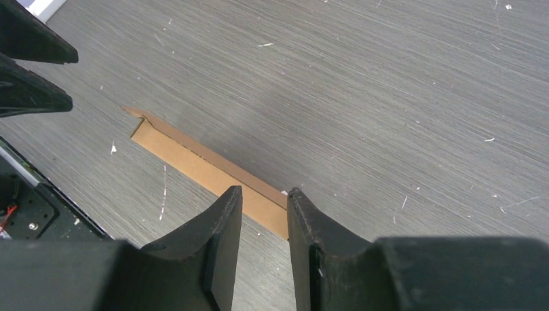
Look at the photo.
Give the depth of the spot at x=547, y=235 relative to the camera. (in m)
0.338
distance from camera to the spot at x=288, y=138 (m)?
0.419
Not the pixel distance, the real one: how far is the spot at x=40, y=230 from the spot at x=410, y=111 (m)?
0.564
